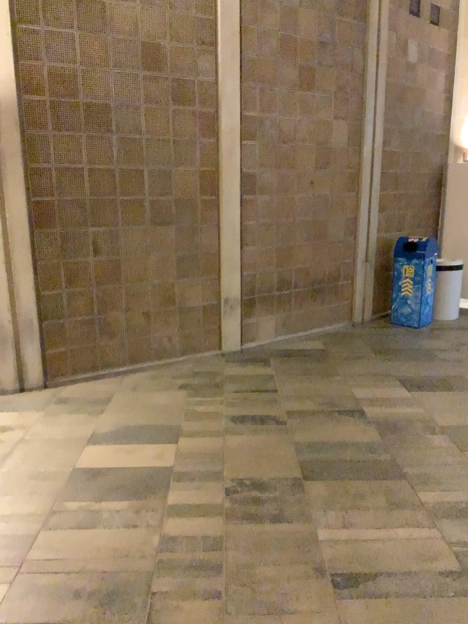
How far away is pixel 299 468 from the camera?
3.13 meters

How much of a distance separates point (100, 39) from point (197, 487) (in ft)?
11.3

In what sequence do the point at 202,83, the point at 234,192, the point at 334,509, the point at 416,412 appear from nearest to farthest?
the point at 334,509 → the point at 416,412 → the point at 202,83 → the point at 234,192

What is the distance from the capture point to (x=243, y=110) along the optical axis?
16.1 ft

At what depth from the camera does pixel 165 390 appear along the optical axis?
14.3 feet

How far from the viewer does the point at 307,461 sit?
3.21m

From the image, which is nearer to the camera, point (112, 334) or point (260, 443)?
point (260, 443)

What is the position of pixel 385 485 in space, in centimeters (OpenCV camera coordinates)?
(86, 101, 293)

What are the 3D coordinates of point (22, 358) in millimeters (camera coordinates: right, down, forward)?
(-1740, 438, 4297)

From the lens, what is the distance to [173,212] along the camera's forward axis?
15.5 feet

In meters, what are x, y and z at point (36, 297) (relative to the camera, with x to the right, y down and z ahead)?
(-1.60, -0.06, 4.26)

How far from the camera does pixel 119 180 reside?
4434 mm

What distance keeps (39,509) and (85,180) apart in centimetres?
262

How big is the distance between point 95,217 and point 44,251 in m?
0.51

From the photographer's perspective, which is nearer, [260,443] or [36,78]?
[260,443]

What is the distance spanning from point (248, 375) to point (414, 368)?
1.51m

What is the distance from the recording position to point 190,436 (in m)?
3.54

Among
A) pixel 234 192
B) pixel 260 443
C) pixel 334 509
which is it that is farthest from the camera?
pixel 234 192

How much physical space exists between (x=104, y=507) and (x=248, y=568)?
34.3 inches

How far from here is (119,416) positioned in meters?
3.84

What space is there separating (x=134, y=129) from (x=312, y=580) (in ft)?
11.9

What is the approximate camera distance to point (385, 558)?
7.71ft

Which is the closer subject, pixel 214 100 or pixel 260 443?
pixel 260 443
